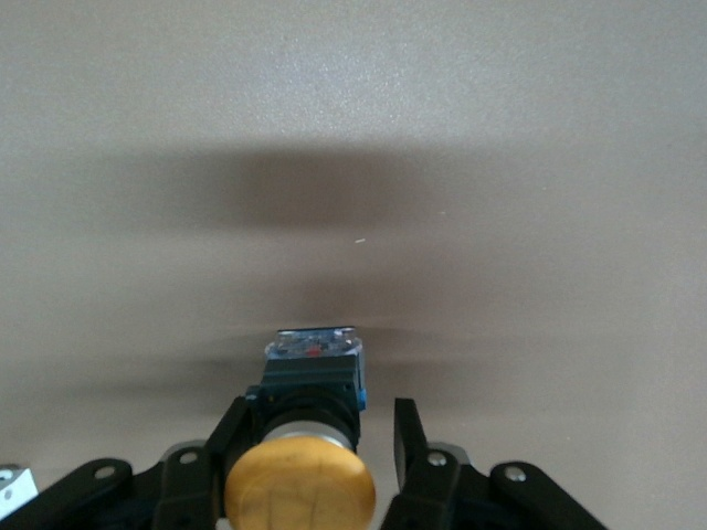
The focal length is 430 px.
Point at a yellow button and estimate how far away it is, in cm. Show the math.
Location: (301, 486)
Endpoints: (225, 482), (372, 482)
Apparent size = 372 − 225 = 147 px
Actual size ≈ 3.6 cm
Depth = focal length × actual size ÷ apparent size = 430 × 3.6 ÷ 147 = 10.5 cm
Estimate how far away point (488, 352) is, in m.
0.18
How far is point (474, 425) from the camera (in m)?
0.19
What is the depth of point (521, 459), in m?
0.20
